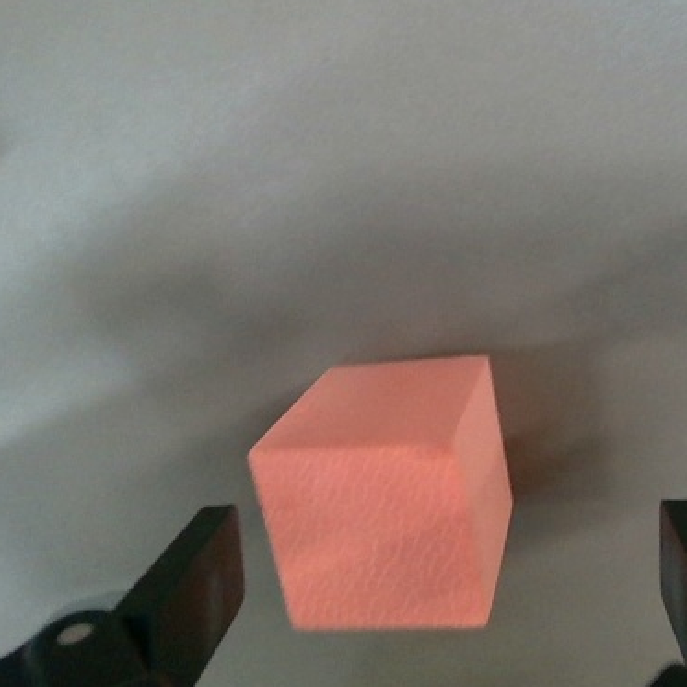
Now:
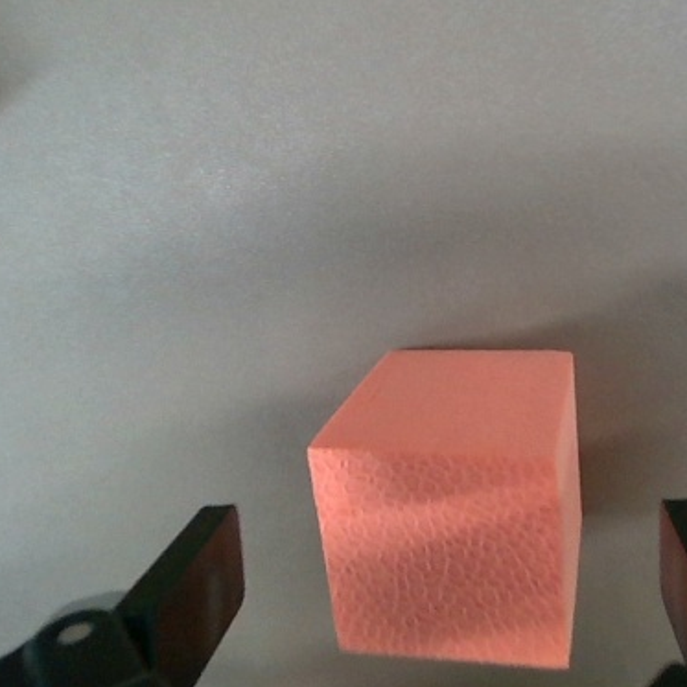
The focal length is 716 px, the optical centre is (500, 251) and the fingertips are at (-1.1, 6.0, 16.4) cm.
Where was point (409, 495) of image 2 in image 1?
[336, 486]
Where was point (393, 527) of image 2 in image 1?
[326, 516]
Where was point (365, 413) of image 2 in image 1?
[301, 420]
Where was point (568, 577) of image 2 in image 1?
[487, 549]
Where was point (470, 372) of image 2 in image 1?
[396, 380]
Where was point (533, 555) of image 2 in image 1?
[444, 529]
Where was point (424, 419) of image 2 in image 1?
[350, 421]
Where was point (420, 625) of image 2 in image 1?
[359, 599]
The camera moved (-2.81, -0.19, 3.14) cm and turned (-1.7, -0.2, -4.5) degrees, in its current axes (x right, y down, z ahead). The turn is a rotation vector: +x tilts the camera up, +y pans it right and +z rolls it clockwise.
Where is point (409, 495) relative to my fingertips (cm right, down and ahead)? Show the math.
In image 1: (336, 486)
Lens distortion: small
With the camera's turn undone = (336, 486) rotated by (1.7, 0.2, 4.5) degrees = (323, 449)
Shift in x = 323 - 409 = -86 px
Pixels from centre = 323 - 500 = -177 px
Depth = (focal length · move right - pixels from centre · move ahead) / shift = (716 · (-2.81) - (-177) · 3.14) / (-86) = (-2011.96 - (-555.78)) / (-86) = -1456.18 / (-86) = 16.9 cm
Right of the camera = (x - centre x) · depth / focal length = (409 - 500) · 16.9 / 716 = -2.1 cm
Down from the camera = (y - centre y) · depth / focal length = (495 - 251) · 16.9 / 716 = 5.8 cm
Offset = (right, down, depth) - fingertips = (-2.1, 5.8, 16.9) - (-1.1, 6.0, 16.4) = (-1.0, -0.2, 0.5) cm
Between the fingers? maybe
